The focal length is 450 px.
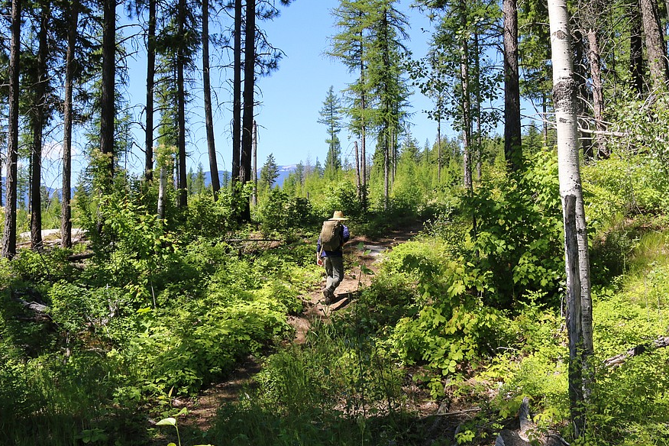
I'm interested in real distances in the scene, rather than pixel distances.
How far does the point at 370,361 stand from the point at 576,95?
142 inches

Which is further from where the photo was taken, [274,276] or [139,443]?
[274,276]

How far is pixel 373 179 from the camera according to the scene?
4959cm

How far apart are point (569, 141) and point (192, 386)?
17.2ft

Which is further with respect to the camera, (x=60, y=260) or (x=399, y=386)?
(x=60, y=260)

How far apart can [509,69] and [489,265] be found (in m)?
4.81

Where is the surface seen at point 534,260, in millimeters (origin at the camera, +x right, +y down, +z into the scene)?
(3027, 561, 6895)

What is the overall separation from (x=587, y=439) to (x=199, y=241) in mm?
9051

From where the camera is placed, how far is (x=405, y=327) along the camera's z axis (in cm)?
638

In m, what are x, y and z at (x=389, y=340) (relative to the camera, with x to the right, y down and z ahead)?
(0.78, 1.64, 6.45)

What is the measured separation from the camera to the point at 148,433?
496 centimetres

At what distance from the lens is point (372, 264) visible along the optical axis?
11210 millimetres

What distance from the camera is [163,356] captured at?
6277 millimetres

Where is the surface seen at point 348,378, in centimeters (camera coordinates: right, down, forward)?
(16, 176, 524)

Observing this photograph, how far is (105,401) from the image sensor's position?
5.40 m

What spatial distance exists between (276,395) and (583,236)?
3.63m

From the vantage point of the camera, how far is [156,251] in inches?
319

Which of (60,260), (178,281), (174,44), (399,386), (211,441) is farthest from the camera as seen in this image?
(174,44)

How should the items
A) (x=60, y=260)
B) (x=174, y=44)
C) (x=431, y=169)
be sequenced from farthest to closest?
(x=431, y=169) → (x=174, y=44) → (x=60, y=260)

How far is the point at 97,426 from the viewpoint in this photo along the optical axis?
4932mm

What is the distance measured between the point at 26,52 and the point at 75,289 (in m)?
10.4

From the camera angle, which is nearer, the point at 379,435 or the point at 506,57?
the point at 379,435

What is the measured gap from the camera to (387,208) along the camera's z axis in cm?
2136
